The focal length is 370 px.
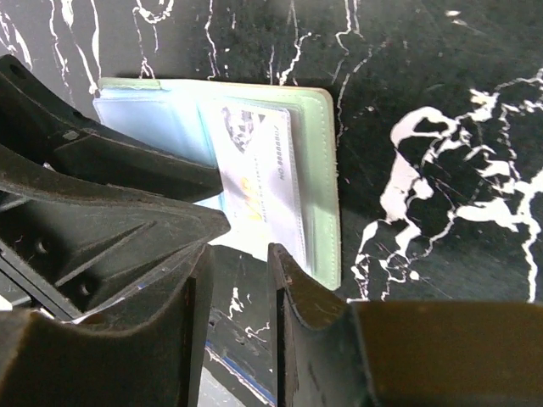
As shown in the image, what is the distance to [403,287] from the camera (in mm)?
169

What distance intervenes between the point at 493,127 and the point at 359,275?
9.2 centimetres

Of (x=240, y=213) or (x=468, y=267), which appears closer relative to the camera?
(x=468, y=267)

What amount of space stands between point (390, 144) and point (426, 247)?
0.150 feet

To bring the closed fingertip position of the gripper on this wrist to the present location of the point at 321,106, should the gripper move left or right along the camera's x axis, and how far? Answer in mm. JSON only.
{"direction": "right", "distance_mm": 33}

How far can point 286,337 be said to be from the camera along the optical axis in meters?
0.089

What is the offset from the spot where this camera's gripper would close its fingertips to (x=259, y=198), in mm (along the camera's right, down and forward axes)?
(7, -21, 36)

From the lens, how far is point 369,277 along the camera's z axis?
17.9cm

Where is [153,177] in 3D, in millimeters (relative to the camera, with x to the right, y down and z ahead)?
(-64, -14, 195)

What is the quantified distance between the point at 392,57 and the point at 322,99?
2.9cm

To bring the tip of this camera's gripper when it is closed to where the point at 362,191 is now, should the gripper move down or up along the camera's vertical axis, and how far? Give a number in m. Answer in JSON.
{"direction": "up", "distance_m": 0.024}

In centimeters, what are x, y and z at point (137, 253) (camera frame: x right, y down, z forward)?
(-6.3, 2.4, 16.9)

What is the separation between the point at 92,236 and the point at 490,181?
0.157 metres

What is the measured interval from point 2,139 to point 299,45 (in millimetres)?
138

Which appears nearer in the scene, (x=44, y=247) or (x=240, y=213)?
(x=44, y=247)

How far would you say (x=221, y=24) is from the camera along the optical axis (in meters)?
0.158

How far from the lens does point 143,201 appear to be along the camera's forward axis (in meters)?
0.155

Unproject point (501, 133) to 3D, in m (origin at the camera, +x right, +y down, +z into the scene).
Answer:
(0.072, -0.022, 0.116)

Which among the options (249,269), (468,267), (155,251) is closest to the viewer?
(468,267)

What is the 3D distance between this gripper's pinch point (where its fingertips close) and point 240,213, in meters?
0.055

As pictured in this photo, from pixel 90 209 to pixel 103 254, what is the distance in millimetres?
22

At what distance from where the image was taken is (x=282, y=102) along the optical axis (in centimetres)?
15.4

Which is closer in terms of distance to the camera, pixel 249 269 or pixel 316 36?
pixel 316 36

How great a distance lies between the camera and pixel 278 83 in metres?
0.155

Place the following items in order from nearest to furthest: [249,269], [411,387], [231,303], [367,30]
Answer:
[411,387] < [367,30] < [249,269] < [231,303]

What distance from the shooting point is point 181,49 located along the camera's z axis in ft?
0.584

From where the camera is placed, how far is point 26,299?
15.7 centimetres
